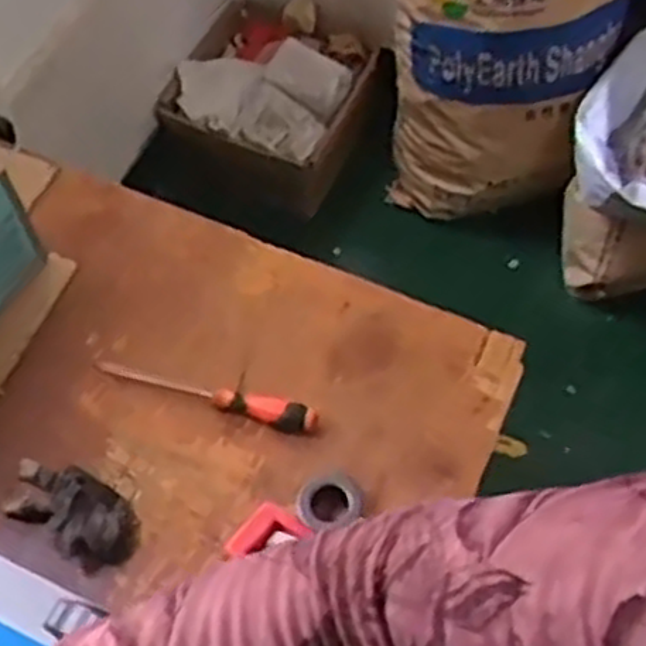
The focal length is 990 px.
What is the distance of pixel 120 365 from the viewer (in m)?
0.995

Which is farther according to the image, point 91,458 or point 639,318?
point 639,318

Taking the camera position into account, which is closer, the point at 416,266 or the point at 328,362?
the point at 328,362

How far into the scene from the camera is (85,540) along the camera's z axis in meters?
0.887

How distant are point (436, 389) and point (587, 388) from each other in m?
0.753

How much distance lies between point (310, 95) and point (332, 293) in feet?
2.629

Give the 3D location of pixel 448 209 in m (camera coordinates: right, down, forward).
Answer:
(0.227, -0.204, 1.783)

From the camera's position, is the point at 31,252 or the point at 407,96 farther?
the point at 407,96

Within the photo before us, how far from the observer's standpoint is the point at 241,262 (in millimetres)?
1066

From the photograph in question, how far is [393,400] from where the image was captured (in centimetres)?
95.8

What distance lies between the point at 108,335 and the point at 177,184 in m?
0.861

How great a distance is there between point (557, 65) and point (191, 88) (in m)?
0.631

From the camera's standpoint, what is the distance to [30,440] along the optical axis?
961 mm

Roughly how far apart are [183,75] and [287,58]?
7.33 inches

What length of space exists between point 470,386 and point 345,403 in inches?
5.39

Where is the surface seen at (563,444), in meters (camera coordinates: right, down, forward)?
(0.407, 0.206, 1.665)

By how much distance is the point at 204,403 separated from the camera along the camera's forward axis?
3.212 feet

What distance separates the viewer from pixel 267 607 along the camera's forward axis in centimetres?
39.5

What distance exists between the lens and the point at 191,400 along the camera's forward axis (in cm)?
98.0

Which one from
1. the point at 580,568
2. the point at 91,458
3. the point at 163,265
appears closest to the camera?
the point at 580,568

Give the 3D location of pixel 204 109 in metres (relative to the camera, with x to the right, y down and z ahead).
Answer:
(-0.208, -0.375, 1.754)

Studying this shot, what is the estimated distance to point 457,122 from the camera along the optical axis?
63.97 inches

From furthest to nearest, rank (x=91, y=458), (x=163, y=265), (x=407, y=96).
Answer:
(x=407, y=96) → (x=163, y=265) → (x=91, y=458)
